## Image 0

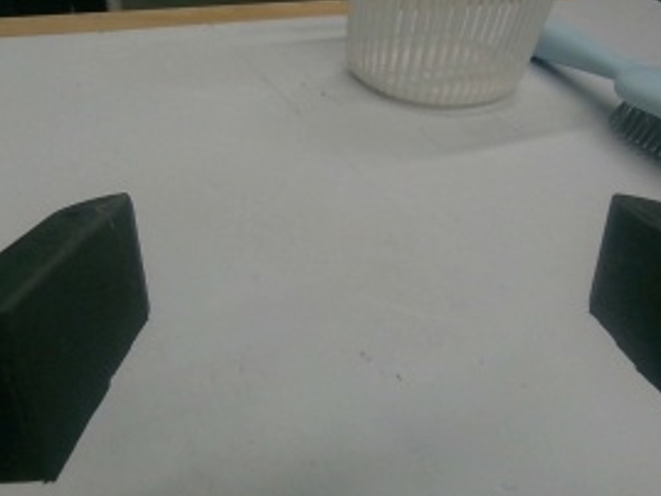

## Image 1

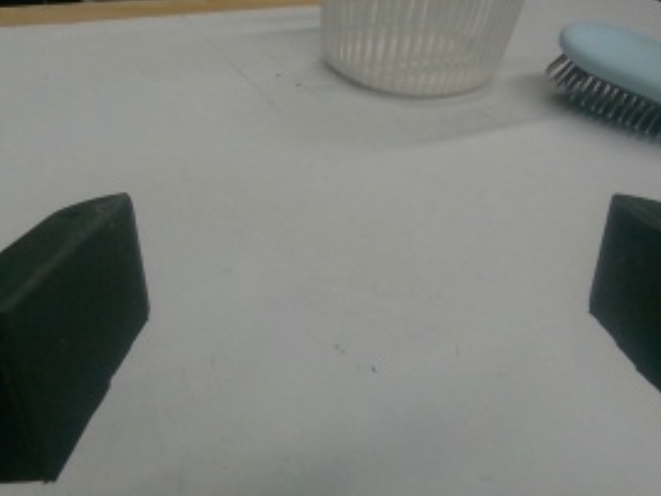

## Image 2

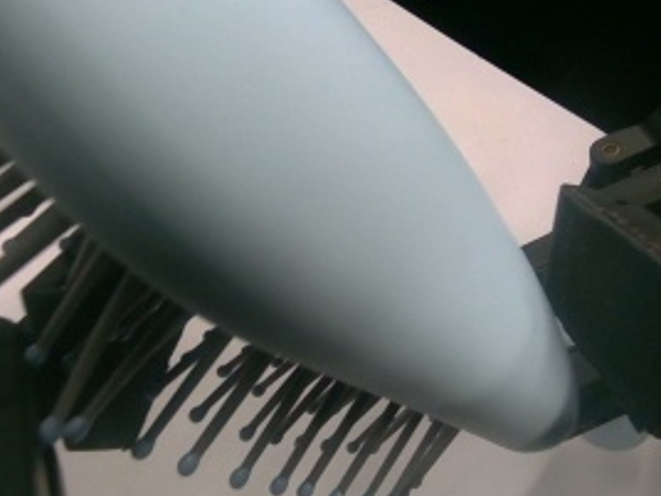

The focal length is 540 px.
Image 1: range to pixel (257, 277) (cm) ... 20.5
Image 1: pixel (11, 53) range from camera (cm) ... 32.6
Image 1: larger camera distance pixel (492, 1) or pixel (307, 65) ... pixel (307, 65)
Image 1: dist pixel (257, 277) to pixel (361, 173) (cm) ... 9.1
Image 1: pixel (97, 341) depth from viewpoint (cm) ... 8.3
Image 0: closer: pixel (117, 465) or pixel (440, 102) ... pixel (117, 465)
